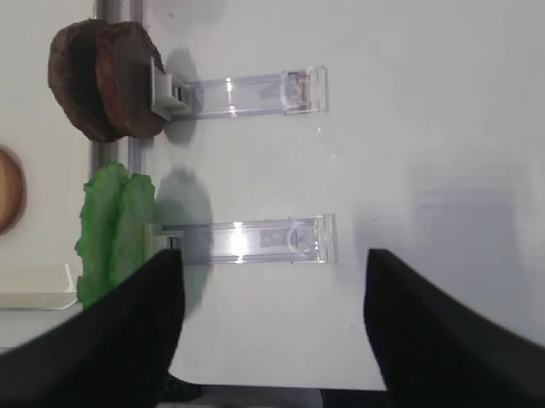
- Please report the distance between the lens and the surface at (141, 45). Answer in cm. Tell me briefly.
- Close to 31.8 cm.
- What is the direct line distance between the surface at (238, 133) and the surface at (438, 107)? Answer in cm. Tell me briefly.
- 16.5 cm
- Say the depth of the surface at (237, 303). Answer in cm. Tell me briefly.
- About 34.6 cm from the camera.
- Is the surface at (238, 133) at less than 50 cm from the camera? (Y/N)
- Y
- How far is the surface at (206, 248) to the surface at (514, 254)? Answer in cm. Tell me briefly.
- approx 24.2 cm
